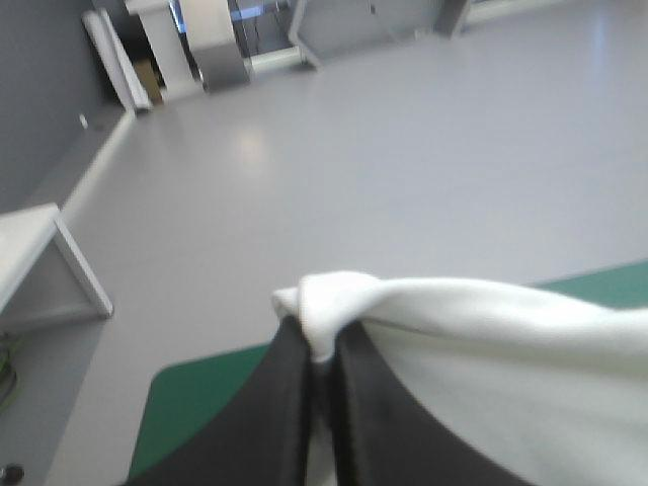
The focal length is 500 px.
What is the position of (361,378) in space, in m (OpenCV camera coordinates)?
(0.007, 0.028, 0.087)

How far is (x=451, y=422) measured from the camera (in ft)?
0.47

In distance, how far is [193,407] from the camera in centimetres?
78.2

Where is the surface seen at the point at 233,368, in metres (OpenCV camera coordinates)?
(-0.143, 0.249, 0.833)

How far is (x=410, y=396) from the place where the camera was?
8.1cm

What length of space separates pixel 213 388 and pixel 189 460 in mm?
795

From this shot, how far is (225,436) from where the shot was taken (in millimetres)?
70

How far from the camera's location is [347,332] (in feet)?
0.35

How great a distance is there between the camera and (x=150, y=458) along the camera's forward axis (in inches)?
28.42

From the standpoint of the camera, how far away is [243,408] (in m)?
0.08

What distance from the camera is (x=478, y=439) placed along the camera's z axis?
144 mm

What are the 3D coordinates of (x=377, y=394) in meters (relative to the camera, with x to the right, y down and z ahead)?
(0.009, 0.029, 0.082)

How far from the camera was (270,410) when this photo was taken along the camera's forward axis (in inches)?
3.08

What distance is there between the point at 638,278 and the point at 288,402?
0.90m
